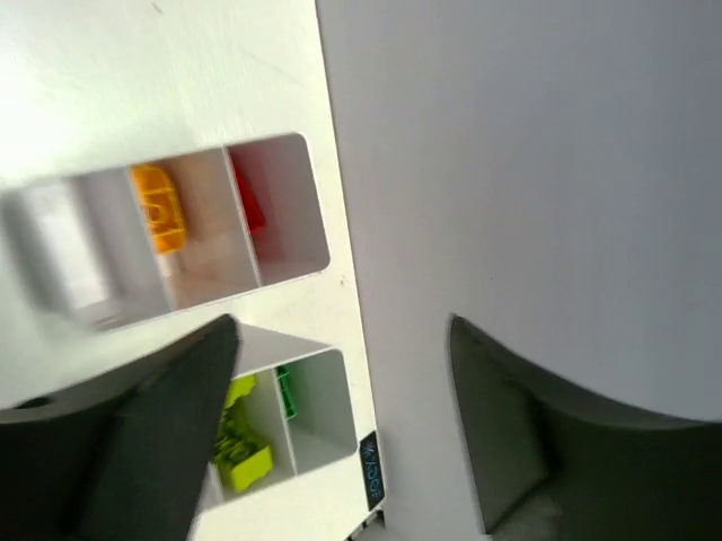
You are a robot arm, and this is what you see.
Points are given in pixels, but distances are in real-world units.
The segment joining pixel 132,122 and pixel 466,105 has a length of 26.7 cm.
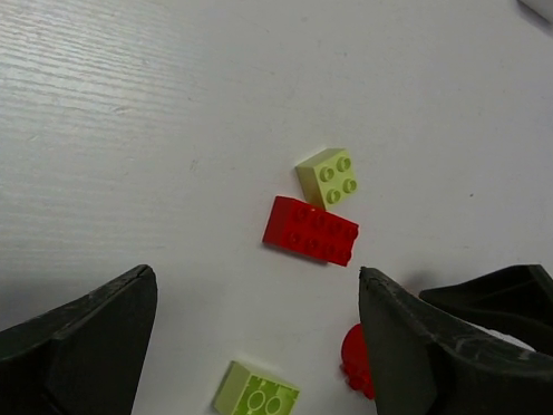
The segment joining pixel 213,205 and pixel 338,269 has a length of 11.8 cm.
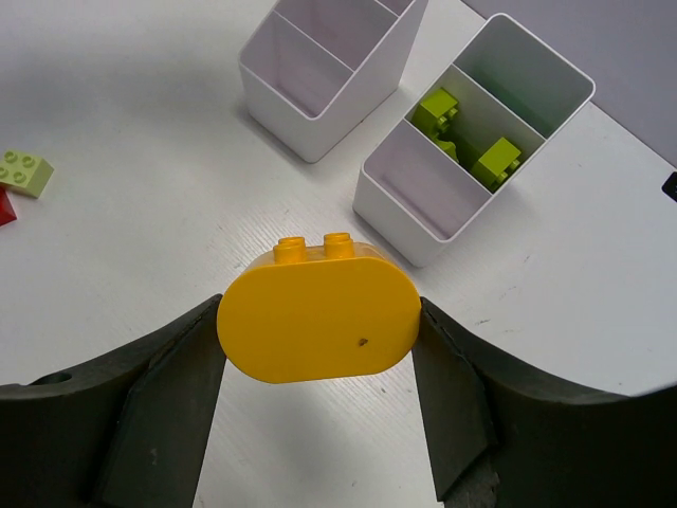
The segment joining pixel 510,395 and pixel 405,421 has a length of 29.5 cm.
